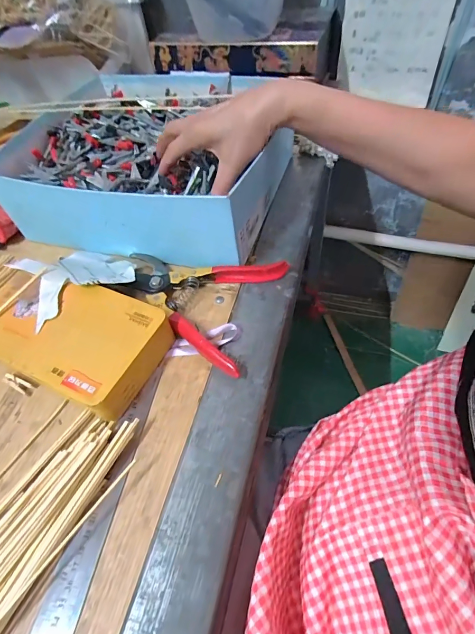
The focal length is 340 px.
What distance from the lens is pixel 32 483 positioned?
269 mm

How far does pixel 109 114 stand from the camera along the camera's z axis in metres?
0.464

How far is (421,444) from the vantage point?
9.98 inches

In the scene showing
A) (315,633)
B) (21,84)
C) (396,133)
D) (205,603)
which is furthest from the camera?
(21,84)

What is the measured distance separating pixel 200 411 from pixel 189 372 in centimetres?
4.2

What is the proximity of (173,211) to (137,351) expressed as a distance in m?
0.140

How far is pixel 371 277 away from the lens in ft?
3.587

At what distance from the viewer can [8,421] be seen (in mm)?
314

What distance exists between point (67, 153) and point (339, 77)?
22.01 inches

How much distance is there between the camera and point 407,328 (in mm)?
1066

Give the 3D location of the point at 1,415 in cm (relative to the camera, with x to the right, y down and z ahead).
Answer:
(-21.7, 9.1, 31.8)

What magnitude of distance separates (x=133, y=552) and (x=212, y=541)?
57mm

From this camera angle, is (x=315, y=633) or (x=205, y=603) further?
(x=315, y=633)

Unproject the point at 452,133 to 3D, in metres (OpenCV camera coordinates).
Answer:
(0.197, -0.168, 0.318)

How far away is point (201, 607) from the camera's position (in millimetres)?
220

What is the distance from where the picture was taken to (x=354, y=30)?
65.5 cm

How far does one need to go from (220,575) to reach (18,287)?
32.7 centimetres

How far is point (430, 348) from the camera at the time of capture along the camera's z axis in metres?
1.032

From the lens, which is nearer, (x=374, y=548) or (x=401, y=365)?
(x=374, y=548)

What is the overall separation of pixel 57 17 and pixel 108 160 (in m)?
0.381

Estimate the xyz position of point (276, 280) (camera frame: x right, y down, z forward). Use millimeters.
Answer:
(42, -40, 378)

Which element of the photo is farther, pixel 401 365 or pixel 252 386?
pixel 401 365

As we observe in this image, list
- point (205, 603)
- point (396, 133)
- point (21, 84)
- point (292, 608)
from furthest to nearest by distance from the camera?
point (21, 84), point (396, 133), point (292, 608), point (205, 603)
